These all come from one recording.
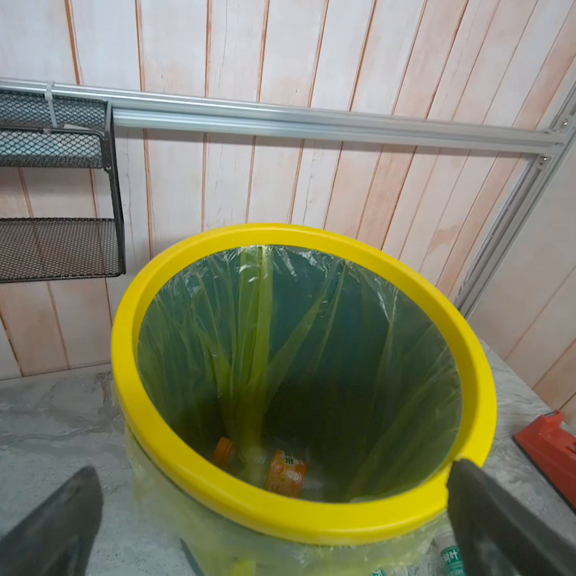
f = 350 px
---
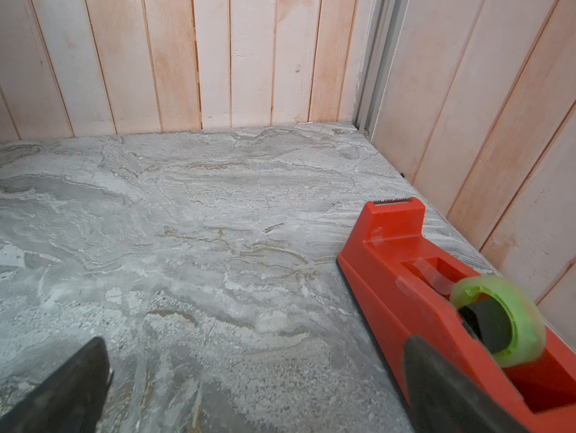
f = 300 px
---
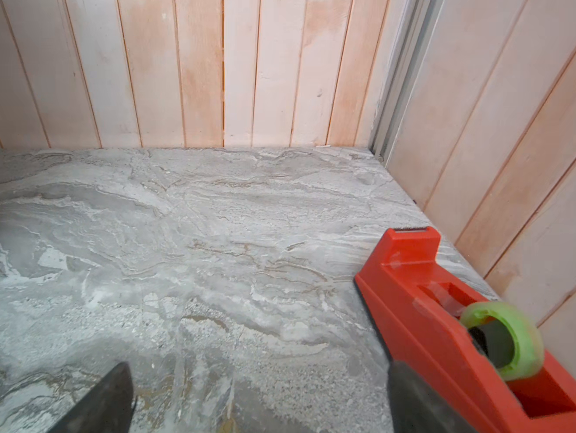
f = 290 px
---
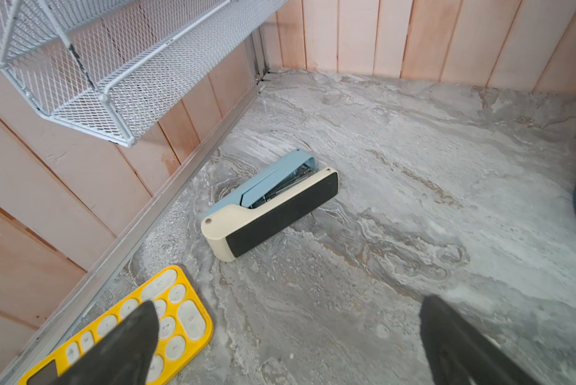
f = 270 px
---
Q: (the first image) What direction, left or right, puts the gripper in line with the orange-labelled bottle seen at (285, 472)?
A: Relative to the end effector, the orange-labelled bottle seen at (285, 472) falls on the right.
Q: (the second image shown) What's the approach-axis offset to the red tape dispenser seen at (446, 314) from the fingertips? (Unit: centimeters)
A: Measured along the approach axis, the fingertips are short of the red tape dispenser seen at (446, 314) by 4.4cm.
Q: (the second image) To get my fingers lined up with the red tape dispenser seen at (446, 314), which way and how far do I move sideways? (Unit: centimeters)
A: The arm's lateral step to align the jaws with the red tape dispenser seen at (446, 314) is 10.0cm right.
